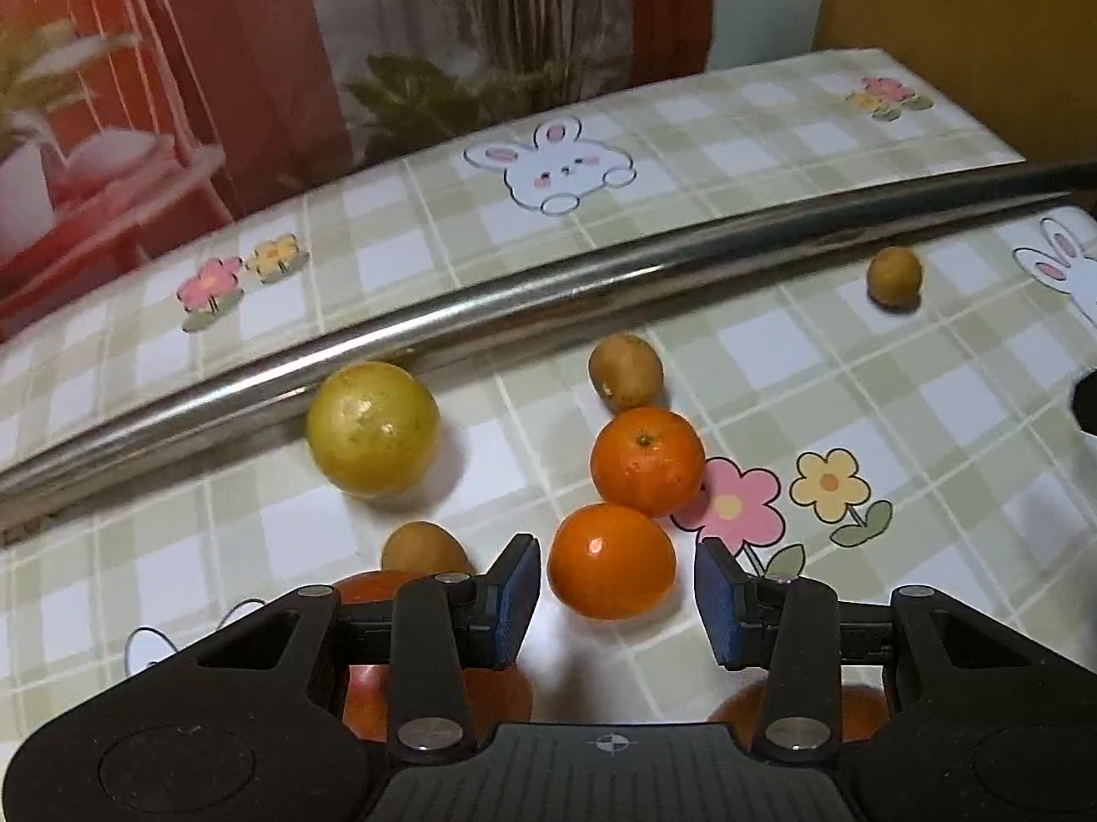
[request] Does the orange at (x=614, y=562) measure less than 9 cm from side to side?
[reply] Yes
[request] When you look at this picture and think about how far things are from the camera, which would you say is nearer, the big lemon or the metal rod?
[reply] The big lemon
